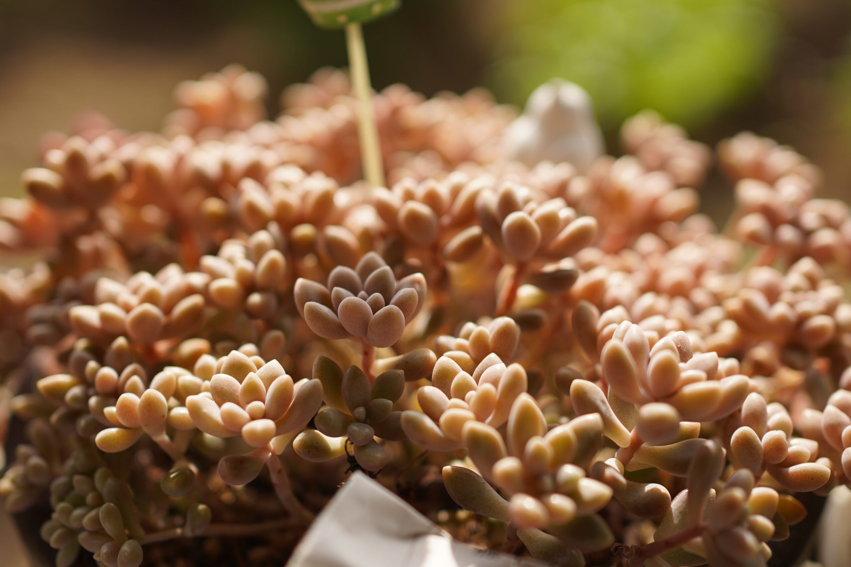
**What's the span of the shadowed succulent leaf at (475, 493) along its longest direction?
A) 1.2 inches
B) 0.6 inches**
B

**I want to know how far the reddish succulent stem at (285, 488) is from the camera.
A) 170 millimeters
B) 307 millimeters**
A

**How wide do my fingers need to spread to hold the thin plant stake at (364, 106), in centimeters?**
0.3 centimeters

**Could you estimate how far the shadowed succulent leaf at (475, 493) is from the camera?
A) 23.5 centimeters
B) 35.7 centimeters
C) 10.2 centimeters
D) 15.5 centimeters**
D

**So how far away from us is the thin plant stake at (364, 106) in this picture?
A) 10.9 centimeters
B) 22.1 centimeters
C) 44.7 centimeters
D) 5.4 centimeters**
B

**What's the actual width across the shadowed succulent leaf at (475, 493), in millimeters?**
6 millimeters

